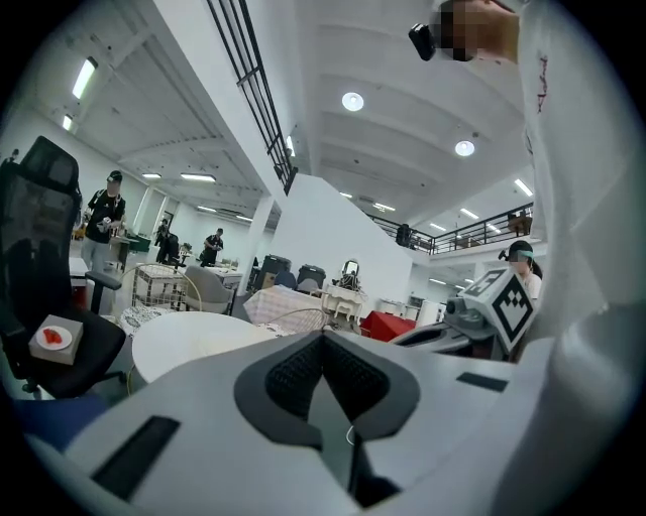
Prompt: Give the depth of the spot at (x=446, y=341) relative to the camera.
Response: 131 millimetres.

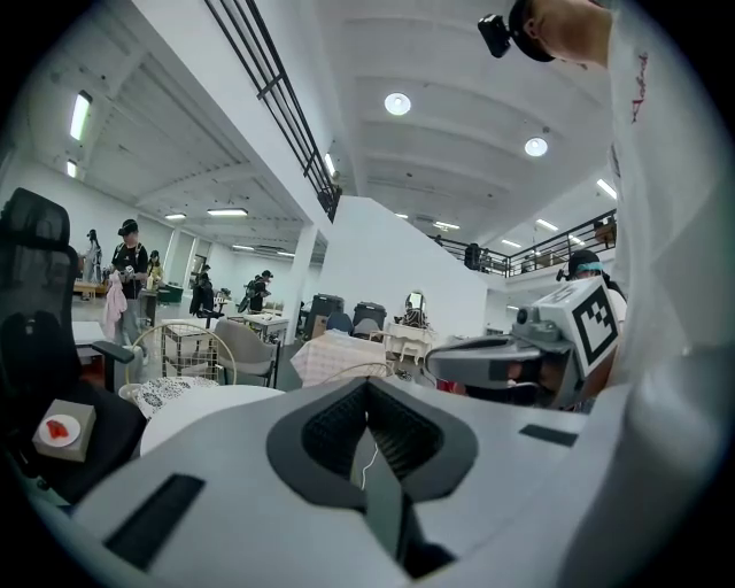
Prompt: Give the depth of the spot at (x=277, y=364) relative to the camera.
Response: 1296 millimetres.

